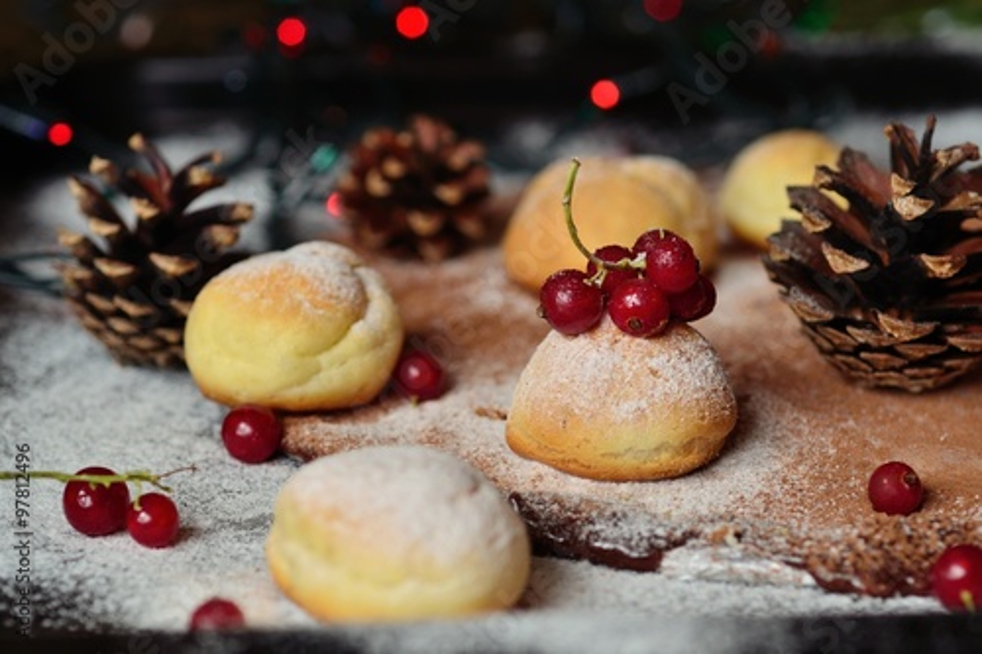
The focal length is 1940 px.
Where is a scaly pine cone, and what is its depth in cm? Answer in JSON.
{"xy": [148, 254], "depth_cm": 46.8}
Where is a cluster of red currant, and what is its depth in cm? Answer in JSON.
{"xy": [627, 283], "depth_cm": 40.6}
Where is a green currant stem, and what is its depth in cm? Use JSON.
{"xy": [580, 244], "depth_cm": 40.4}
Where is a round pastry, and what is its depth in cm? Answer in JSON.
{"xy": [395, 539], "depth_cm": 35.7}
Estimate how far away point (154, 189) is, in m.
0.477
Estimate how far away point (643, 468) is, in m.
0.408
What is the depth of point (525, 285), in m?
0.516
